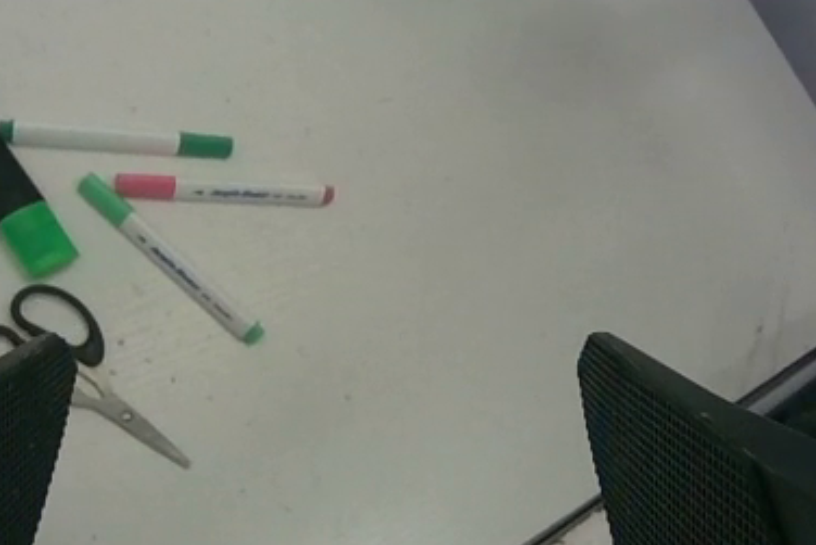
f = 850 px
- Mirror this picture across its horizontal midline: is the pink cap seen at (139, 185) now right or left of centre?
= left
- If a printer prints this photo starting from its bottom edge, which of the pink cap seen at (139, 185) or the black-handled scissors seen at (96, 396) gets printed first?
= the black-handled scissors
